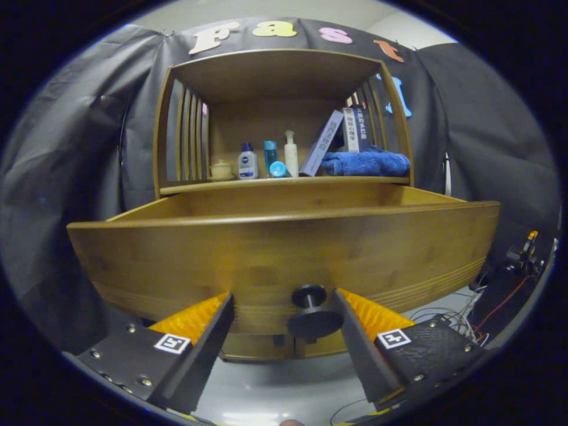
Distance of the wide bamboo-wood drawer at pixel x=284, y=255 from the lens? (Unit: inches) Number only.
5.0
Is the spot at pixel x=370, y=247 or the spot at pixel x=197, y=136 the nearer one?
spot at pixel x=370, y=247
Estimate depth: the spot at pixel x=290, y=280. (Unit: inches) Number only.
5.2
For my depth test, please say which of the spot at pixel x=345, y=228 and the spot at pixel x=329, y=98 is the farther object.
spot at pixel x=329, y=98
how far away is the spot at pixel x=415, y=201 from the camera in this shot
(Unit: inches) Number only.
11.7
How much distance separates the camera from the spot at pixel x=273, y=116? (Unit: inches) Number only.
25.4
